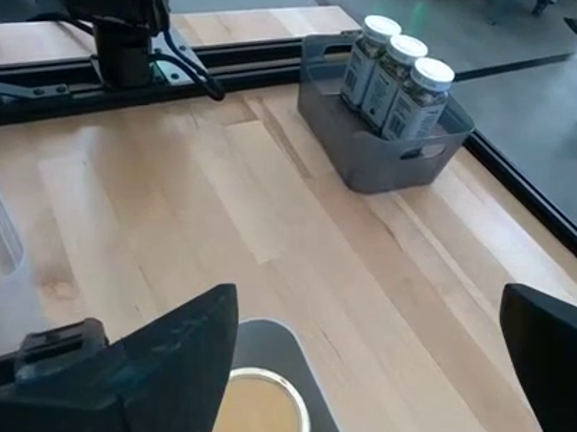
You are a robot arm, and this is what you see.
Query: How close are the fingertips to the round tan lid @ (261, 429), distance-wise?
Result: ~13.7 cm.
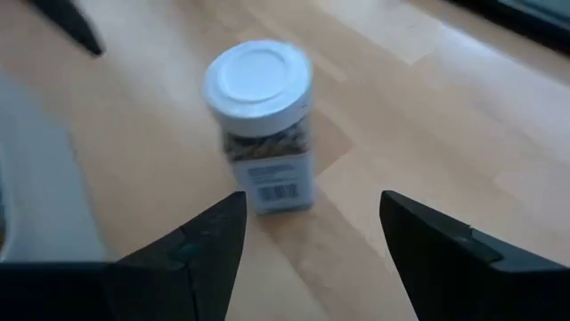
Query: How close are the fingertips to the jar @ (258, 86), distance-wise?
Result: ~5.5 cm.
